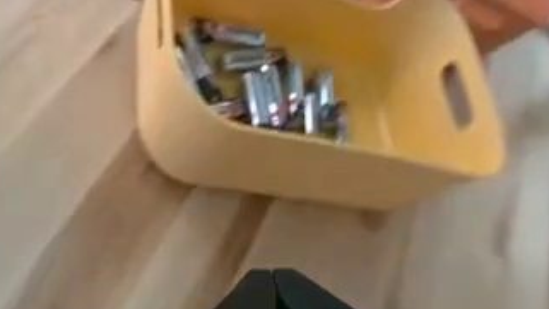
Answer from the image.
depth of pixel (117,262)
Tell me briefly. 25.7 centimeters.
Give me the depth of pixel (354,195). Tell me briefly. Pixel (354,195) sits about 32.2 centimeters away.
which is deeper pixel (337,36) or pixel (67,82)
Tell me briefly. That would be pixel (337,36).
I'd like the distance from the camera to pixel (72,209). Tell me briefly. Close to 25.8 centimeters.
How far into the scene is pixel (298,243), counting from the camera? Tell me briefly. Pixel (298,243) sits about 31.9 centimeters away.
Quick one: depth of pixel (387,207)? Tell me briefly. Roughly 34.7 centimeters.
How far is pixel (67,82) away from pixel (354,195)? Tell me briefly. About 17.1 centimeters, straight-line.
